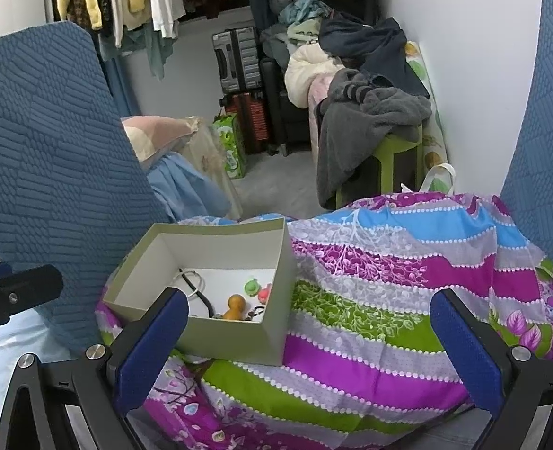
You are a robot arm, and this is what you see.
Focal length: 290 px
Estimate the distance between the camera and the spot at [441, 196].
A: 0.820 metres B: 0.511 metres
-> B
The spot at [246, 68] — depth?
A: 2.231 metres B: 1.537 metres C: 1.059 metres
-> B
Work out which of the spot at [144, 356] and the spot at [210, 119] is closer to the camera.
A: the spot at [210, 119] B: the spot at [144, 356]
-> B
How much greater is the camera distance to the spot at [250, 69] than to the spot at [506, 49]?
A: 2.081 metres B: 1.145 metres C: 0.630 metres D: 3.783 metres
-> B
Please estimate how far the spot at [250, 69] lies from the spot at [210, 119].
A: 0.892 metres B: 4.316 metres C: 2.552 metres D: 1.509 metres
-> A
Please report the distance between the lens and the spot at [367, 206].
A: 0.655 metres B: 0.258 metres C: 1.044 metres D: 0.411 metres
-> A
